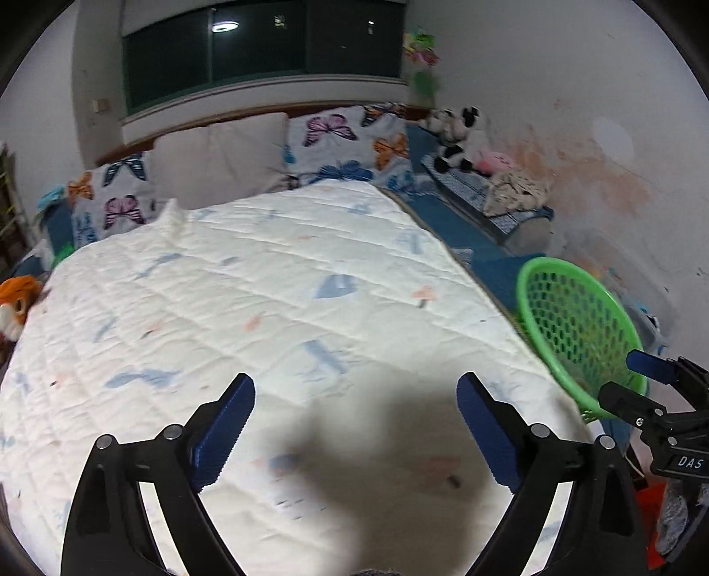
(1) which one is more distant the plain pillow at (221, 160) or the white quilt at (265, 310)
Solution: The plain pillow.
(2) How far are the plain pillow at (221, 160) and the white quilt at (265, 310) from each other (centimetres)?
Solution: About 91.2 centimetres.
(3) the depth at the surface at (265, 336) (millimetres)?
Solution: About 247 millimetres.
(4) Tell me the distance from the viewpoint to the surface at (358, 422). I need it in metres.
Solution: About 0.192 metres.
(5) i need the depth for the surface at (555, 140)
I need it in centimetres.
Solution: About 70.7 centimetres.
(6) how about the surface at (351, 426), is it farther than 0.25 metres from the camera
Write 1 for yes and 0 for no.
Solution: 0
